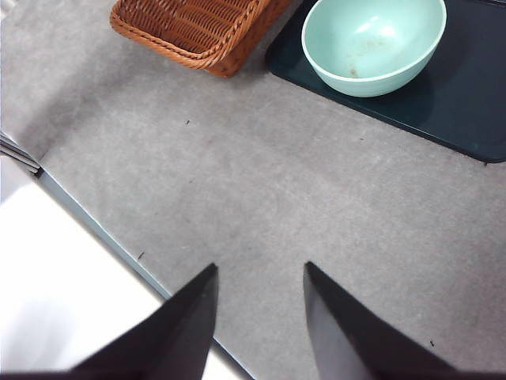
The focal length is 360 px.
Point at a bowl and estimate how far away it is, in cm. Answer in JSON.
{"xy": [371, 43], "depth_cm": 36.8}
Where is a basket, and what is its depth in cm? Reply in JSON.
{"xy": [198, 28], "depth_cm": 45.6}
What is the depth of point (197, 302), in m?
0.093
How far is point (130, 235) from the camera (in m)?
0.383
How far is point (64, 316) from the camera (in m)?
0.369
